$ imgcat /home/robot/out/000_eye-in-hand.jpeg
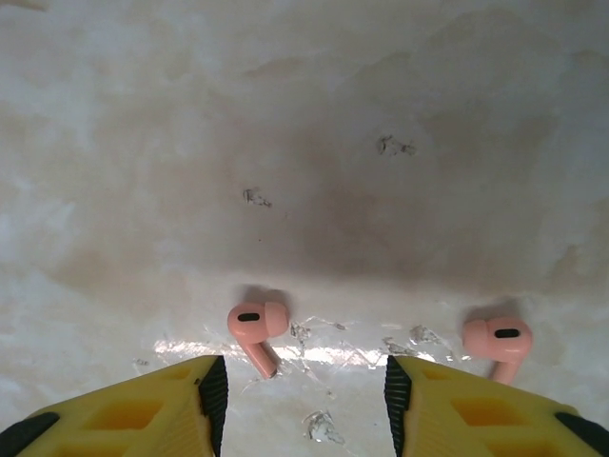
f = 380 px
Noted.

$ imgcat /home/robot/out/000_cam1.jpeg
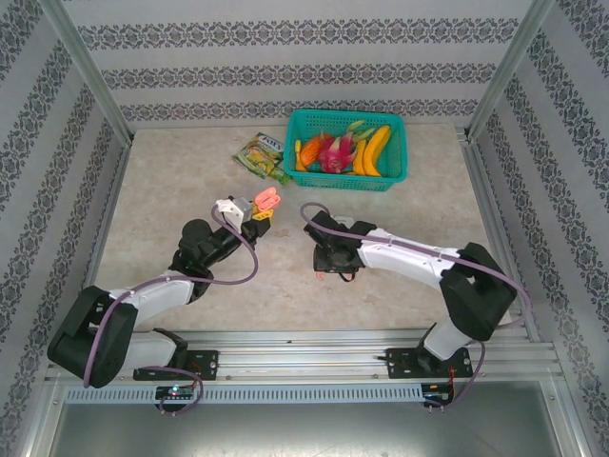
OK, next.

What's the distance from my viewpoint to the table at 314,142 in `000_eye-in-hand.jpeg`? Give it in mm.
Approximately 135 millimeters

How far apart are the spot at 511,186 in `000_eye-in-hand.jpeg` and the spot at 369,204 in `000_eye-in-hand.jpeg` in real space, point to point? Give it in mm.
Approximately 49 millimeters

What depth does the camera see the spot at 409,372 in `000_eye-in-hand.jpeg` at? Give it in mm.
Approximately 78 millimeters

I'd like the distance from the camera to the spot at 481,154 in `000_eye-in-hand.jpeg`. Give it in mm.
Approximately 128 millimeters

